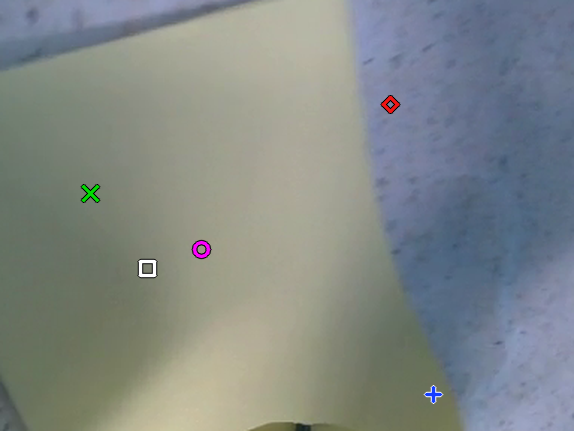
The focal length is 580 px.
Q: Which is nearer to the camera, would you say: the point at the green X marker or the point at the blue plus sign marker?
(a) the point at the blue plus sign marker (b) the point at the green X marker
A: b
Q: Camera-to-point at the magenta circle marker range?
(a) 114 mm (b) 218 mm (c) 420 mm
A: a
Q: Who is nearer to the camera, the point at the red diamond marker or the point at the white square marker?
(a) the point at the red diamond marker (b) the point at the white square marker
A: b
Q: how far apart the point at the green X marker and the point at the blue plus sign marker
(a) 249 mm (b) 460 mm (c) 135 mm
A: c
